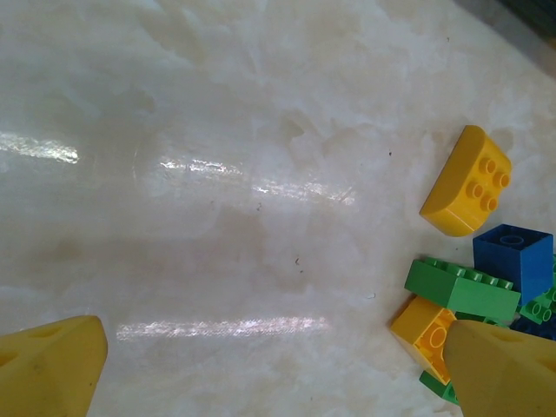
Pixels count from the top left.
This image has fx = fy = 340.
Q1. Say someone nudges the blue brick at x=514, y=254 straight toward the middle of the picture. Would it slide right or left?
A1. Left

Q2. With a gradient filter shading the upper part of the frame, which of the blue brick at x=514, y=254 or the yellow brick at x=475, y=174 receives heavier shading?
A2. The yellow brick

